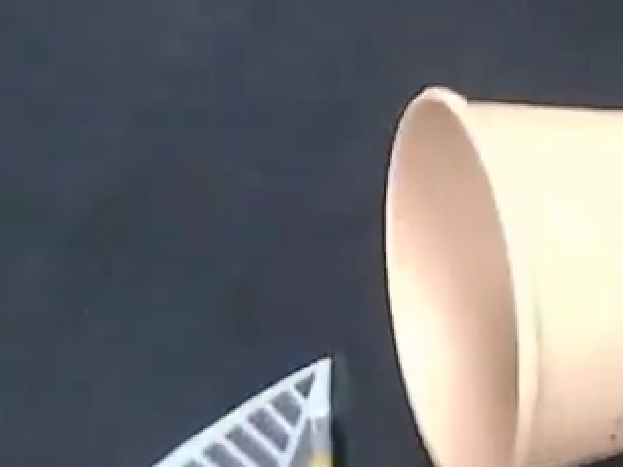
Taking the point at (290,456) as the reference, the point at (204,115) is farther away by 0.09 m.
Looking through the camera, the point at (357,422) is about 0.19 m away.
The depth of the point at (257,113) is 0.20 m.
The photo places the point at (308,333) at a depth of 0.19 m.
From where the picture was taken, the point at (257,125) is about 0.20 m away.
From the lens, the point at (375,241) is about 0.20 m away.
